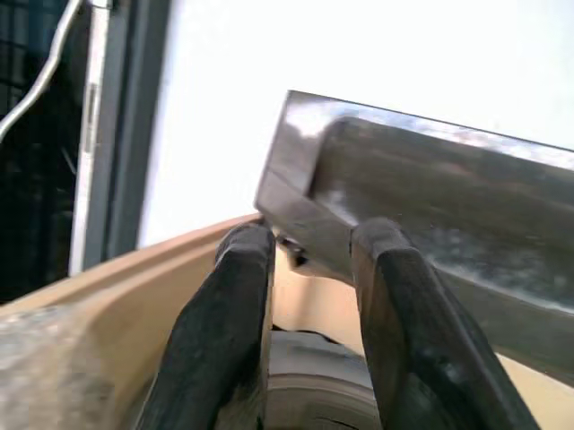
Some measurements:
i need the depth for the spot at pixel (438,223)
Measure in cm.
35 cm.
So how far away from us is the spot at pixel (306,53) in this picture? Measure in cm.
56 cm.
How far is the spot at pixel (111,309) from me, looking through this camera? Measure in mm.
243 mm.
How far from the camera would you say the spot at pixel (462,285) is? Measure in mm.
340 mm.
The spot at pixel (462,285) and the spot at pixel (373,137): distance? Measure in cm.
17 cm.
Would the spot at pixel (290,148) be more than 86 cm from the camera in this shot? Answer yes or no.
No.
